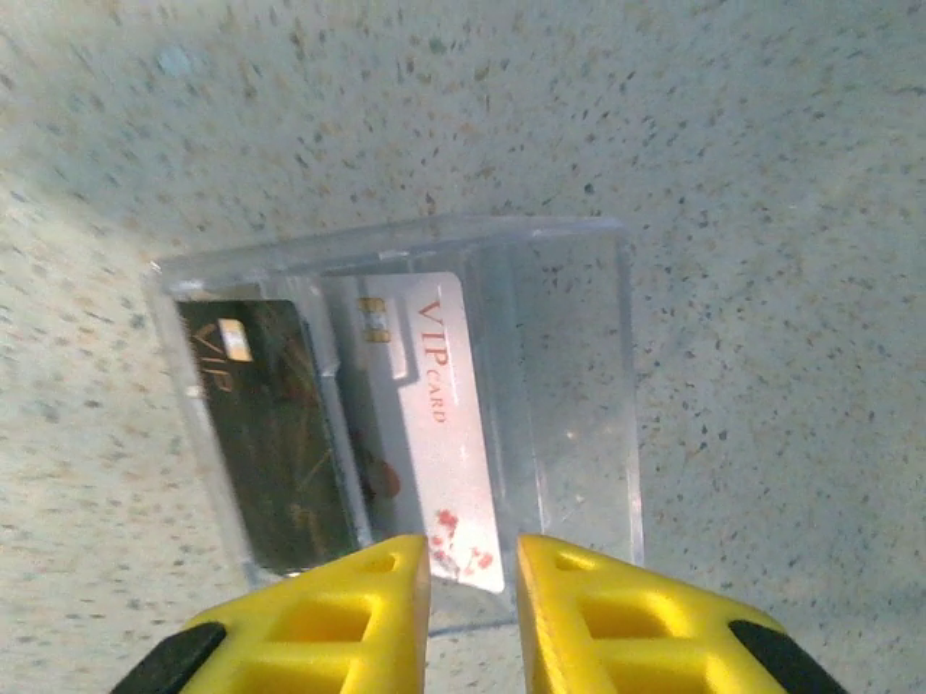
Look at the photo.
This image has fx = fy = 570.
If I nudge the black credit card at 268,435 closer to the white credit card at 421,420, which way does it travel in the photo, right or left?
Right.

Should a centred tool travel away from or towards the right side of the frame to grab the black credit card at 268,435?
Away from.

